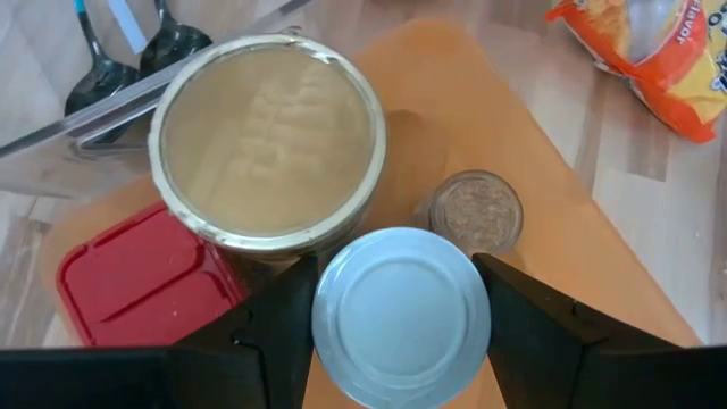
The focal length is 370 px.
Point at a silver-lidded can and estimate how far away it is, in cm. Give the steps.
Location: (291, 242)
Edge pixels: (160, 101), (375, 185)
Size in pixels = sqrt((375 - 160)^2 + (185 - 101)^2) = 231 px
Real size: about 5.7 cm
Depth = focal length * real size / size in pixels = 370 * 5.7 / 231 = 9.1 cm
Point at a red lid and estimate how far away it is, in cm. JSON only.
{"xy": [148, 285], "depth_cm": 11.0}
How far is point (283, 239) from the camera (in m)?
0.090
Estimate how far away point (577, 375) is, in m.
0.061
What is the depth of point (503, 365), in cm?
8.5
